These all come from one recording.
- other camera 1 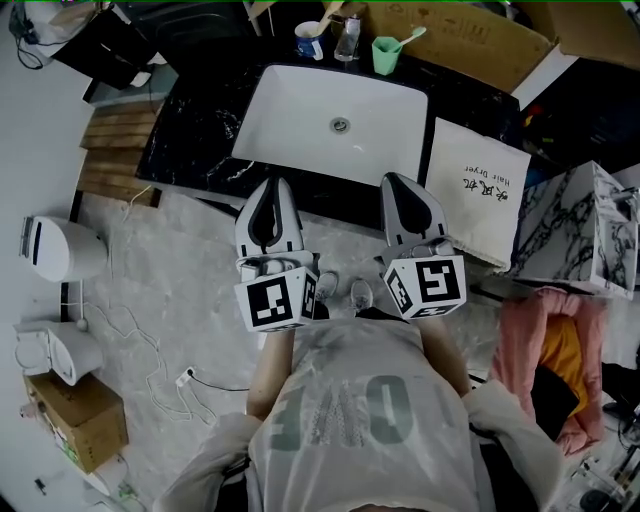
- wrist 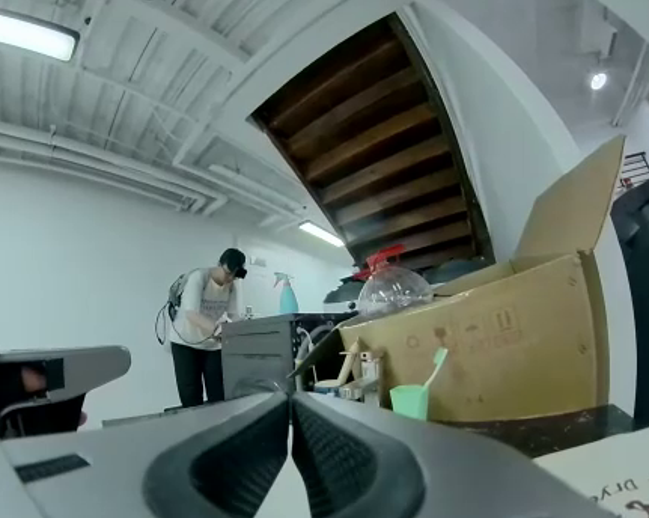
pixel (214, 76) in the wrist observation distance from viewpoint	1.4 m
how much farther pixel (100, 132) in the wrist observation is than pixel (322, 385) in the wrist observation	0.9 m
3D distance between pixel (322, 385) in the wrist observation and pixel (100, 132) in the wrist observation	2.7 m
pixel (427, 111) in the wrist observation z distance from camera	1.5 m
